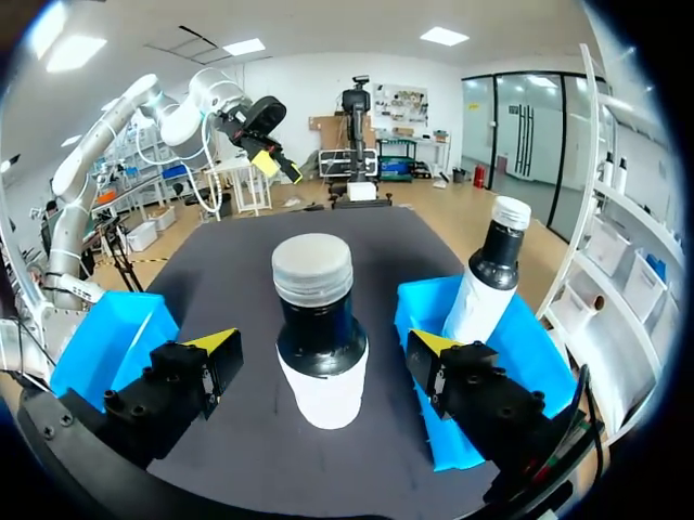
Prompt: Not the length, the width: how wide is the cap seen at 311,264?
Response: 3.7 centimeters

